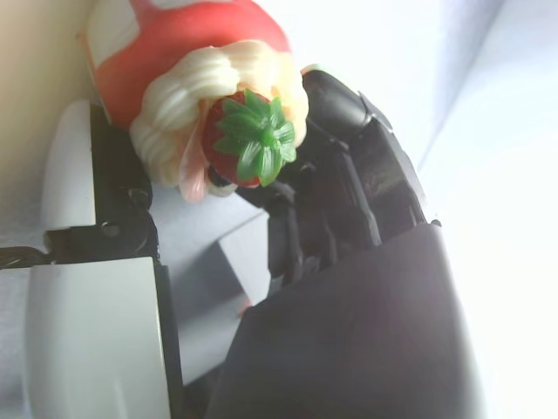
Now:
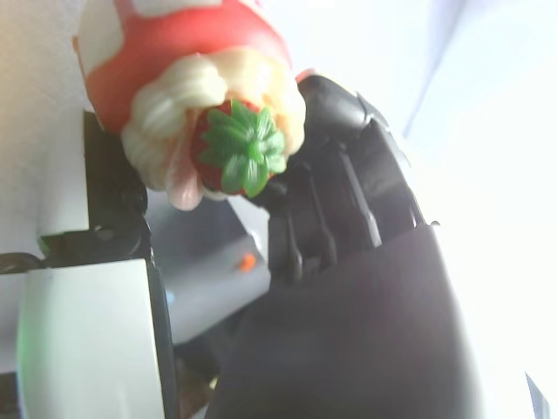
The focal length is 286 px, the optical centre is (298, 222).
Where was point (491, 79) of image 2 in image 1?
[495, 150]
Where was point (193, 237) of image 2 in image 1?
[197, 296]
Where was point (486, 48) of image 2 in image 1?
[489, 122]
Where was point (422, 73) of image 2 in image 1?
[426, 139]
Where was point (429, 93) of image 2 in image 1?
[433, 155]
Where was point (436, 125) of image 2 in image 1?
[440, 184]
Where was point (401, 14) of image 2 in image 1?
[407, 96]
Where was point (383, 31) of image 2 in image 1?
[389, 112]
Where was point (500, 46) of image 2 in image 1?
[503, 122]
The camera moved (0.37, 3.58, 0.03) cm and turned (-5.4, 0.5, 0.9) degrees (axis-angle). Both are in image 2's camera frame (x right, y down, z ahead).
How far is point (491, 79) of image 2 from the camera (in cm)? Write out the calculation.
Match in image 1: (495, 150)
Lens distortion: small
With the camera's turn undone = (495, 150) rotated by (5.4, -0.5, -0.9) degrees = (496, 118)
Disparity in y = 118 - 79 = 39 px
Pixels from centre = 118 - 222 = -104 px
Depth = (focal length * move down - pixels from centre * move ahead) / disparity = (286 * 3.58 - (-104) * 0.03) / 39 = (1023.88 - (-3.12)) / 39 = 1027 / 39 = 26.3 cm
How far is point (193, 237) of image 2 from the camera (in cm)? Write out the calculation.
Match in image 1: (197, 296)
Lens distortion: small
With the camera's turn undone = (197, 296) rotated by (5.4, -0.5, -0.9) degrees = (197, 270)
Disparity in y = 270 - 237 = 33 px
Pixels from centre = 270 - 222 = 48 px
Depth = (focal length * move down - pixels from centre * move ahead) / disparity = (286 * 3.58 - 48 * 0.03) / 33 = (1023.88 - 1.44) / 33 = 1022.44 / 33 = 31.0 cm
